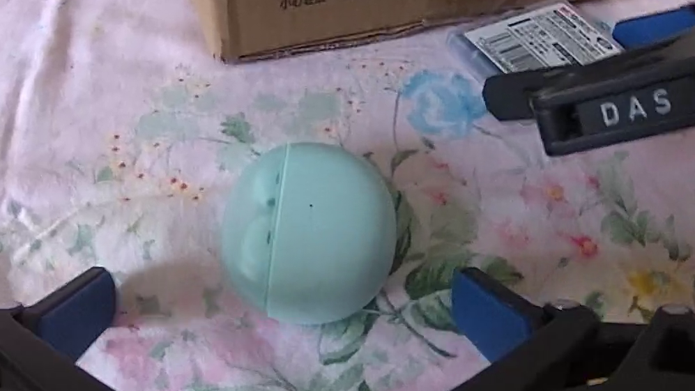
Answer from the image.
the pale green ball - width:
2 inches
the pale green ball located at (307, 231) distance from the flowered bed cover located at (25, 114):
5 inches
the pale green ball vs the flowered bed cover farther:
The flowered bed cover
